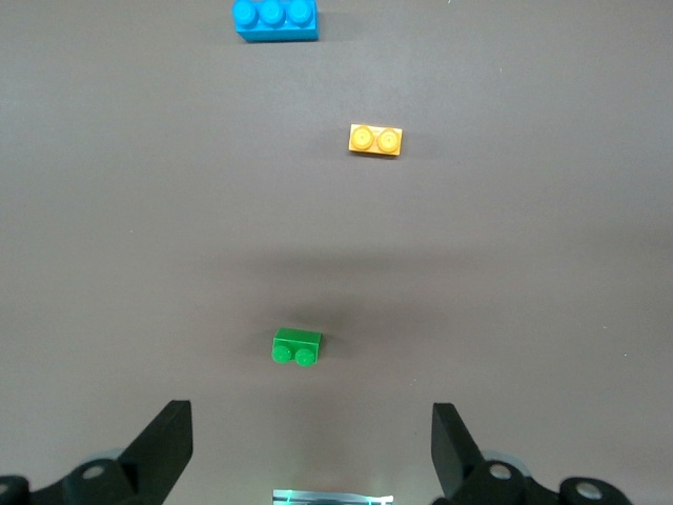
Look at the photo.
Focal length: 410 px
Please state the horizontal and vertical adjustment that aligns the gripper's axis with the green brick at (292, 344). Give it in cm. 5.5cm to the left and 9.2cm down.
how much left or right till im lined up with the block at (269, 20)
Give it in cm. 7.0cm to the left.
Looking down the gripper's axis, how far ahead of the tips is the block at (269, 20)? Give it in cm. 32.1cm.
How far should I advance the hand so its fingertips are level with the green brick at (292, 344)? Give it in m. 0.388m.
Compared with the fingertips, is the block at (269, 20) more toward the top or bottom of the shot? Top.
